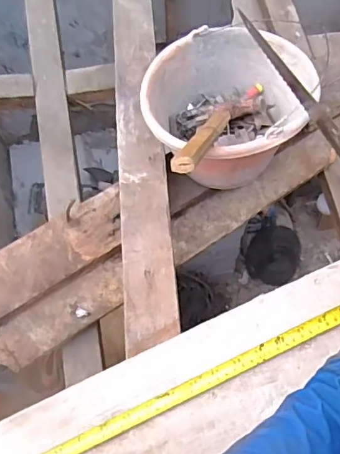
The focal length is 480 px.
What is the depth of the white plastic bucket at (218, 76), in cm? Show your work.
Edges: (309, 58), (190, 177)
Physical size ~ 25.7 cm
Apparent size = sqrt((309 - 190)**2 + (177 - 58)**2) = 168 px
Distance from the camera = focal length * physical size / apparent size = 480 * 25.7 / 168 = 73.4 cm
